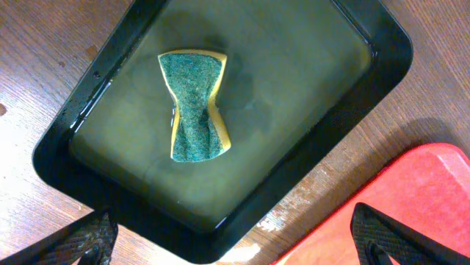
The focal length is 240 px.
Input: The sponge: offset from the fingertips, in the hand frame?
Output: Move the gripper 31 mm to the left, 38 mm up and 113 mm forward.
